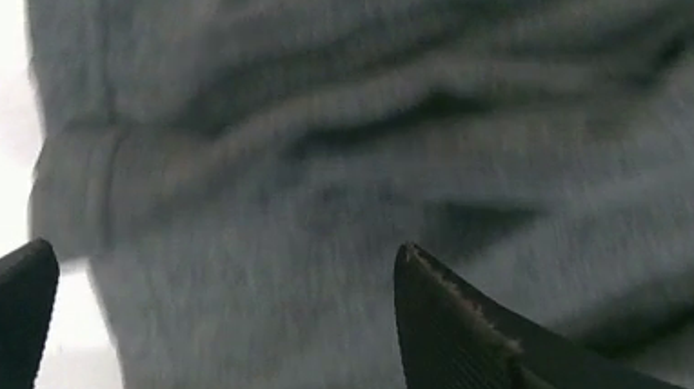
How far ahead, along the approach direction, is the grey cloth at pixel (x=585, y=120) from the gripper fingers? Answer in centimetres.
4.0
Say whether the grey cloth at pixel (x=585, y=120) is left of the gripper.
nope
